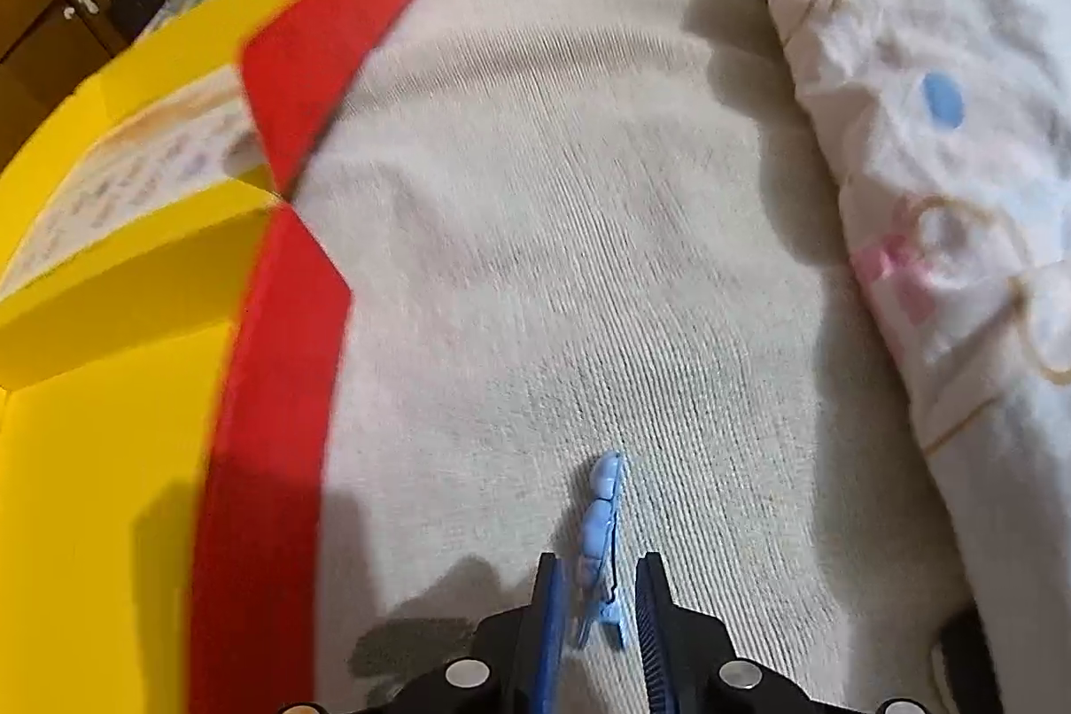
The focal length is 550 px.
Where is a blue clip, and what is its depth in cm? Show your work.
Location: (606, 478)
Edge pixels: (601, 455), (601, 624)
Size in pixels = 624 - 455 = 169 px
True size ≈ 4.8 cm
Depth = focal length · true size / size in pixels = 550 · 4.8 / 169 = 15.6 cm
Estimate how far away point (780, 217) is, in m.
0.18
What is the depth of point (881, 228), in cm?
14.4
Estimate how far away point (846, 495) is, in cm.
15.4
